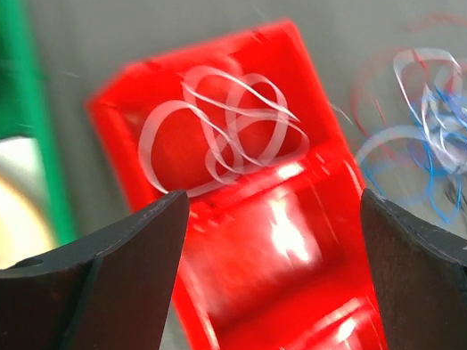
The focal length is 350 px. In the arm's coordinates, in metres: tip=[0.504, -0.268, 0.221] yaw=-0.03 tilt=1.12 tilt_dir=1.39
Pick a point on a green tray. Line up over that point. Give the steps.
Green tray: at (12, 97)
Where the gripper would land: (227, 212)
Gap right in the image ≈ -0.176 m
Gap up in the image ≈ 0.097 m
Image right, in the arm's axes = (cos(yaw), sin(yaw)) = (cos(-0.03), sin(-0.03)) = (1.000, -0.030)
Image up, in the arm's axes = (-sin(yaw), cos(yaw)) = (0.030, 1.000)
Move = gap right × image right + gap up × image up = -0.176 × (1.000, -0.030) + 0.097 × (0.030, 1.000) = (-0.173, 0.102) m
New position = tip + move = (0.504, -0.268) + (-0.173, 0.102) = (0.331, -0.166) m
Length of the move = √((-0.173)² + 0.102²) = 0.201 m
Lined up already (within 0.02 m)? 0.201 ≥ 0.02, so no
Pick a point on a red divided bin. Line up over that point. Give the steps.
Red divided bin: at (274, 290)
Where the gripper would land: (227, 212)
Gap right in the image ≈ 0.061 m
Gap up in the image ≈ -0.069 m
Image right, in the arm's axes = (cos(yaw), sin(yaw)) = (cos(-0.03), sin(-0.03)) = (1.000, -0.030)
Image up, in the arm's axes = (-sin(yaw), cos(yaw)) = (0.030, 1.000)
Move = gap right × image right + gap up × image up = 0.061 × (1.000, -0.030) + (-0.069) × (0.030, 1.000) = (0.059, -0.071) m
New position = tip + move = (0.504, -0.268) + (0.059, -0.071) = (0.563, -0.339) m
Length of the move = √(0.059² + (-0.071)²) = 0.092 m
Lined up already (within 0.02 m)? 0.092 ≥ 0.02, so no
